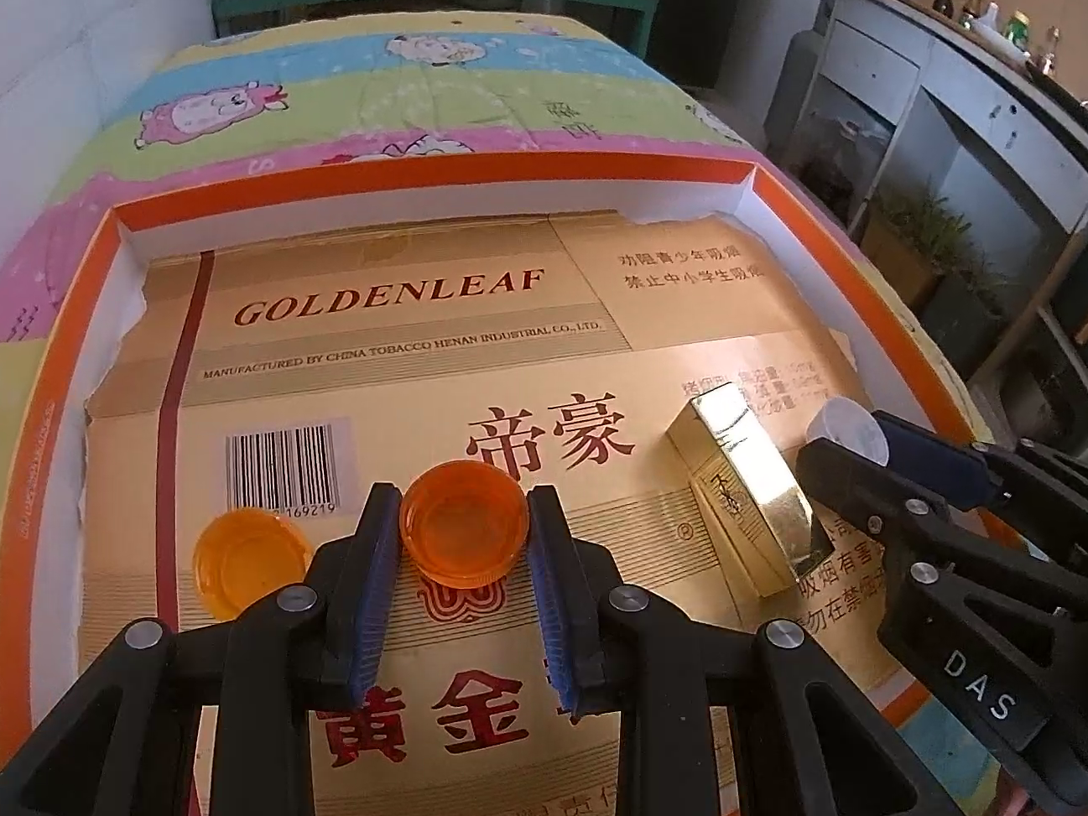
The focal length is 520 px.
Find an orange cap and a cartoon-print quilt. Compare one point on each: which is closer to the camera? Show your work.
Orange cap: pixel (465, 516), depth ≈ 12.1 cm
Cartoon-print quilt: pixel (433, 84), depth ≈ 33.2 cm
Comparison: 12.1 < 33.2
Closer: orange cap
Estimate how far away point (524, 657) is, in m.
0.11
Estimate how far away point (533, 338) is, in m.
0.17
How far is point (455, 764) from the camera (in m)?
0.09
